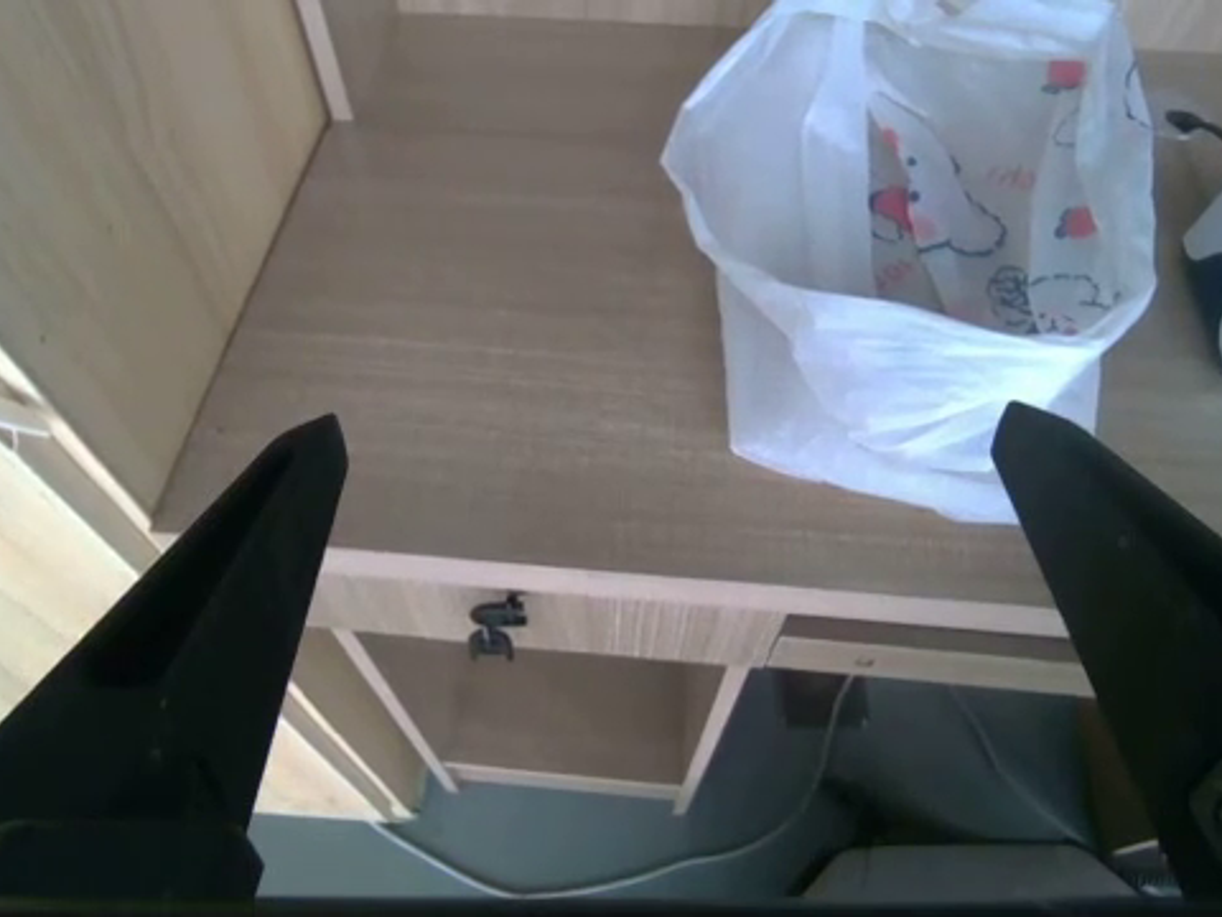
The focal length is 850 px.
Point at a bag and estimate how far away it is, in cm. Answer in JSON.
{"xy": [907, 156], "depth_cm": 50.5}
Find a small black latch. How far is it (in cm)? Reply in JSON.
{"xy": [495, 615], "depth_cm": 41.8}
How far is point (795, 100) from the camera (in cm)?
48.6
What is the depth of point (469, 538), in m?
0.387
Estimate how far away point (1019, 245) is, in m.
0.450
